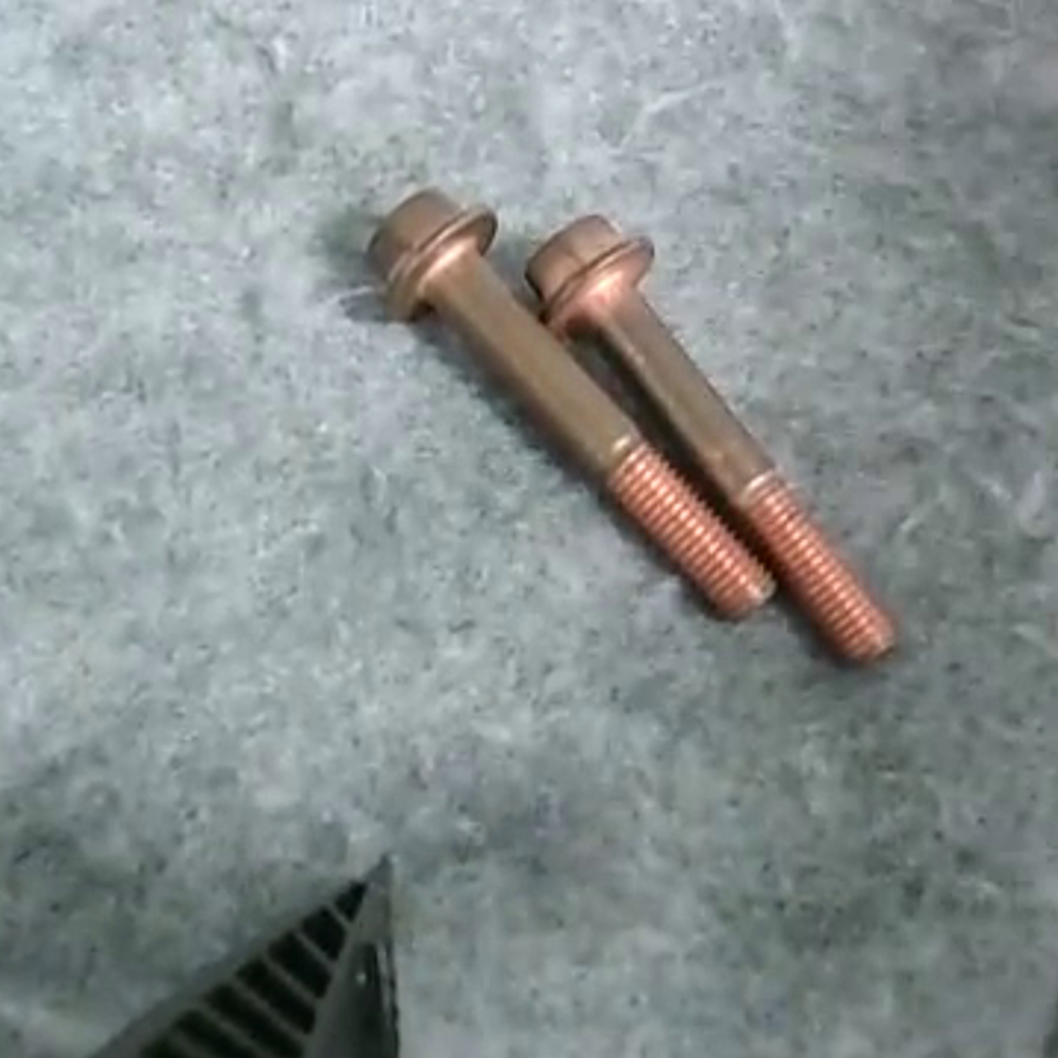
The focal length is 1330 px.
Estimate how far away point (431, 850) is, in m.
0.173
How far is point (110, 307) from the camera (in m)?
0.192
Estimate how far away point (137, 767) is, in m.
0.170
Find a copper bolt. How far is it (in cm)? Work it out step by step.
Location: (431, 246)
Endpoints: (397, 205), (669, 558)
Size in the image = sqrt((669 - 397)^2 + (558 - 205)^2) = 446 px
Physical size: about 6.4 cm
Distance = focal length * physical size / size in the image = 1330 * 6.4 / 446 = 19.1 cm
